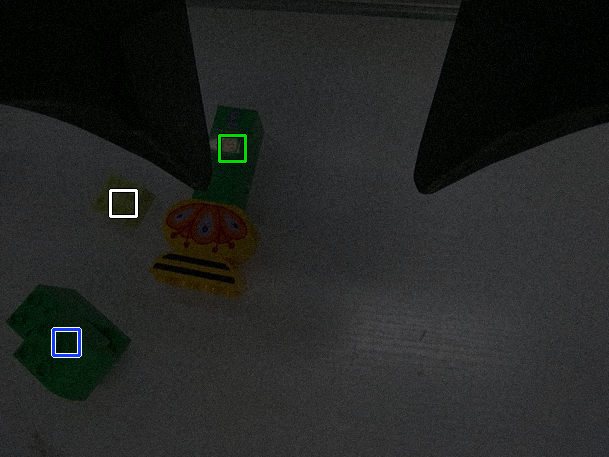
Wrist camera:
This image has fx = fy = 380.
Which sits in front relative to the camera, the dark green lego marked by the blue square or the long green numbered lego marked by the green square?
The dark green lego.
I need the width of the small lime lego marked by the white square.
3.7 centimeters.
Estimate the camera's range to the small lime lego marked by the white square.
28.4 centimeters.
